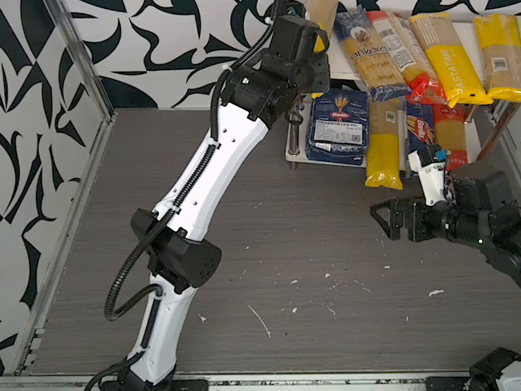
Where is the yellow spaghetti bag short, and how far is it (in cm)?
(506, 74), 77.1 cm
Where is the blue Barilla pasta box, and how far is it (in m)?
(338, 130), 1.017 m
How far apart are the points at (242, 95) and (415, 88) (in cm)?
36.1
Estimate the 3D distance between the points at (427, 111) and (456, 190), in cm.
58.7
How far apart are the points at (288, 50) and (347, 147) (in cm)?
45.4
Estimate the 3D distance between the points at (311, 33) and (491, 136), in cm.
58.8
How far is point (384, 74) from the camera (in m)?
0.769
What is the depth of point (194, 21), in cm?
105.8
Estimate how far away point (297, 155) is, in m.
1.046
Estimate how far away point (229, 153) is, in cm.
53.0
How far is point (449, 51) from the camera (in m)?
0.815
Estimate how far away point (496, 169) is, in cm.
52.7
